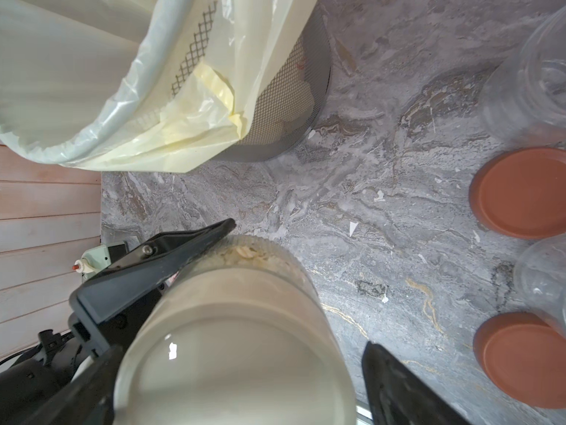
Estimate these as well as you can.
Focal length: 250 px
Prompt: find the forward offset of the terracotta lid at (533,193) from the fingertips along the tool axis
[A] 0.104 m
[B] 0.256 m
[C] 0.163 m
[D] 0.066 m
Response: C

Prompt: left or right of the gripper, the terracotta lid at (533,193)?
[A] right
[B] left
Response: A

